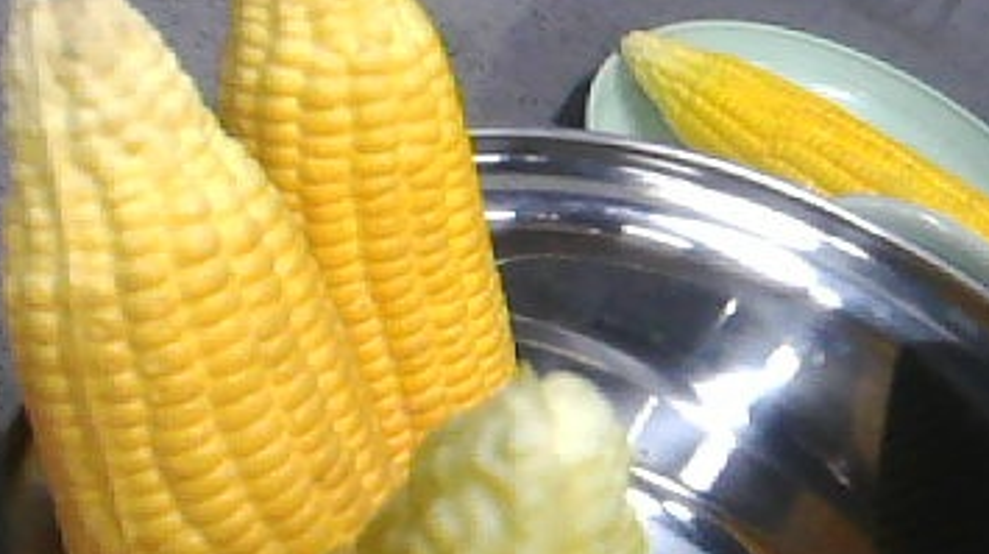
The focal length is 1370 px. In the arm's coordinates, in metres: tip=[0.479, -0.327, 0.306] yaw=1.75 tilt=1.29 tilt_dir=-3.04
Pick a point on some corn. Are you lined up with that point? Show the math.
Corn: pixel (213, 449)
Going straight down, the gripper lands at: (434, 462)
Error right in the image ~ -0.014 m
Error up in the image ~ 0.039 m
Image right, in the arm's axes = (cos(yaw), sin(yaw)) = (cos(1.75), sin(1.75)) = (-0.178, 0.984)
Image up, in the arm's axes = (-sin(yaw), cos(yaw)) = (-0.984, -0.178)
Move = error right * image right + error up * image up = -0.014 * (-0.178, 0.984) + 0.039 * (-0.984, -0.178) = (-0.036, -0.021) m
Goal = tip + move = (0.479, -0.327) + (-0.036, -0.021) = (0.443, -0.348) m
Distance to move = sqrt((-0.036)**2 + (-0.021)**2) = 0.042 m
Lined up (within 0.02 m)? 0.042 >= 0.02, so no
